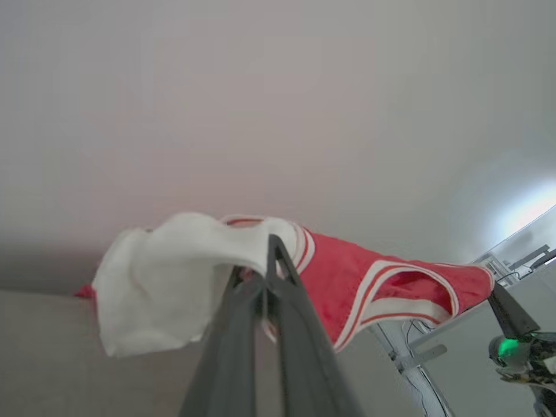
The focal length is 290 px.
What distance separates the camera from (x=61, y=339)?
23.5 centimetres

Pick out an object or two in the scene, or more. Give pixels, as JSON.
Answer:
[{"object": "white sleeve", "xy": [166, 277]}, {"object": "garment", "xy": [357, 277]}]

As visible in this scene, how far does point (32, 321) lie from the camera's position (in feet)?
0.76

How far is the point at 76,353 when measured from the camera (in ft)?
0.77

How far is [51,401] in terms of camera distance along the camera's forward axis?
200mm
